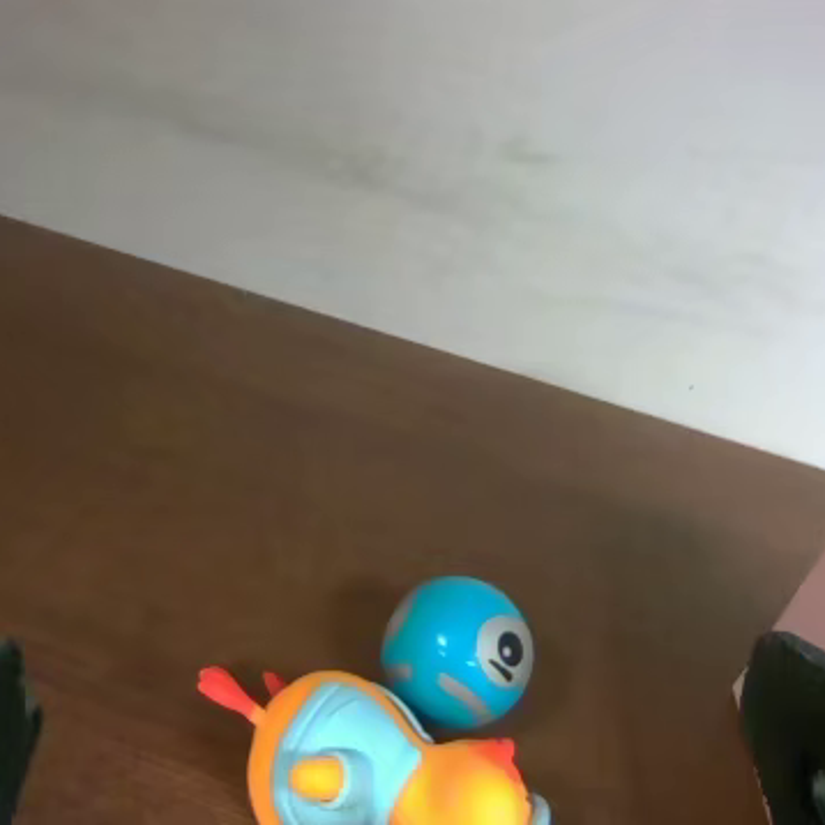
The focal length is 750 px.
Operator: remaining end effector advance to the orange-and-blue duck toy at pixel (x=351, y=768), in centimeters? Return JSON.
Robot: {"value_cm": 8.1}
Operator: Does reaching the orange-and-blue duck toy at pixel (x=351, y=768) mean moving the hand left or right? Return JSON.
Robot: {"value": "left"}
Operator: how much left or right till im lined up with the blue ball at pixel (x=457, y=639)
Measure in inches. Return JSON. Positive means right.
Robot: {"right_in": 0.9}
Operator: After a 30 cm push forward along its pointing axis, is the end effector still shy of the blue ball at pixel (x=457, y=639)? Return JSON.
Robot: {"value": false}
